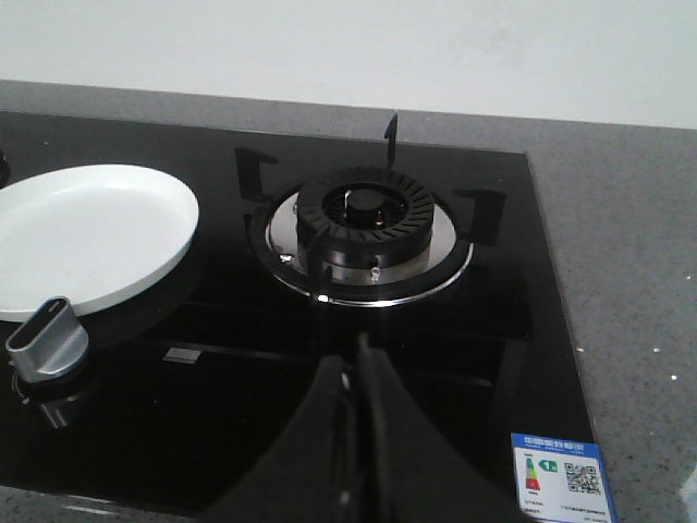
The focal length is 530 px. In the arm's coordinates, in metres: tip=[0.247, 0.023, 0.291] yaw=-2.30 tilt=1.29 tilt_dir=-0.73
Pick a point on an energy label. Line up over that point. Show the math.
Energy label: pixel (561, 474)
Where the gripper would land: below the image
Gap right in the image ≈ 0.106 m
Gap up in the image ≈ 0.081 m
Image right, in the arm's axes = (cos(yaw), sin(yaw)) = (cos(-2.30), sin(-2.30)) = (-0.666, -0.746)
Image up, in the arm's axes = (-sin(yaw), cos(yaw)) = (0.746, -0.666)
Move = gap right * image right + gap up * image up = 0.106 * (-0.666, -0.746) + 0.081 * (0.746, -0.666) = (-0.010, -0.133) m
New position = tip + move = (0.247, 0.023) + (-0.010, -0.133) = (0.237, -0.110) m
Length of the move = sqrt((-0.010)^2 + (-0.133)^2) = 0.133 m
Lined up to begin with (within 0.02 m)? 0.133 >= 0.02, so no
